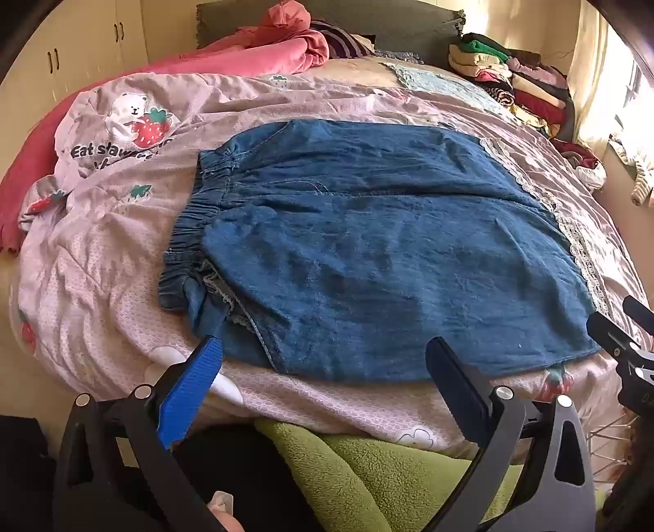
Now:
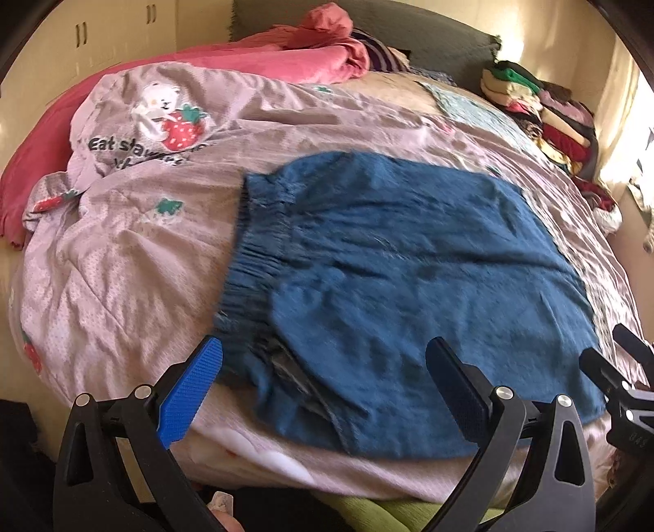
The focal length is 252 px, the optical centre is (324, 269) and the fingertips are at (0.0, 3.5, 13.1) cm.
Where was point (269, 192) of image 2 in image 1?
[218, 162]
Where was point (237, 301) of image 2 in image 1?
[181, 239]
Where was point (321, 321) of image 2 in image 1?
[247, 243]
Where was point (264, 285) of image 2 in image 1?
[202, 224]
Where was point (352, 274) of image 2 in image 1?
[283, 211]
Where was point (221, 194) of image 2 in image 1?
[183, 173]
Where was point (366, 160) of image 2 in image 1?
[305, 124]
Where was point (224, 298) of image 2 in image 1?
[172, 238]
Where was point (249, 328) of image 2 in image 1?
[188, 257]
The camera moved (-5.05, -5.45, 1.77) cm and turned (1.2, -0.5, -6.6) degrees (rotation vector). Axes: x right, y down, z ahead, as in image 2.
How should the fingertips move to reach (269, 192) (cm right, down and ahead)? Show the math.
In image 1: (218, 162)
Lens distortion: too large to triangulate
Depth: about 23.9 cm
Right of the camera: about -5.5 cm
Down from the camera: about -7.7 cm
From the fingertips = (right, down, depth) - fingertips = (-5.5, -7.7, 23.9) - (0.0, 3.5, 13.1) = (-5.5, -11.2, 10.8) cm
Is that point where the fingertips would close? no
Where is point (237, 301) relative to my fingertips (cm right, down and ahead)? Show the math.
In image 1: (181, 239)
Lens distortion: too large to triangulate
Depth: about 16.0 cm
Right of the camera: about -5.8 cm
Down from the camera: about 2.1 cm
From the fingertips = (right, down, depth) - fingertips = (-5.8, 2.1, 16.0) - (0.0, 3.5, 13.1) = (-5.8, -1.4, 2.9) cm
Is that point where the fingertips would close? no
